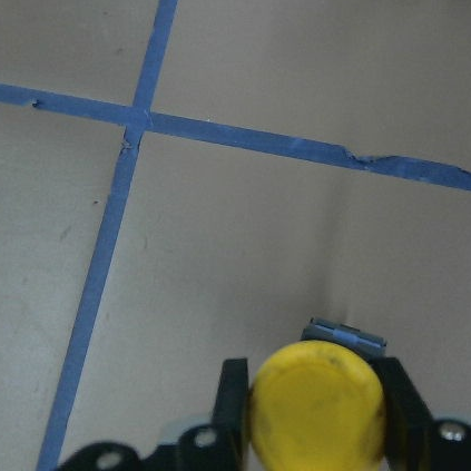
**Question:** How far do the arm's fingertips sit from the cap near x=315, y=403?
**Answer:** 1.9cm.

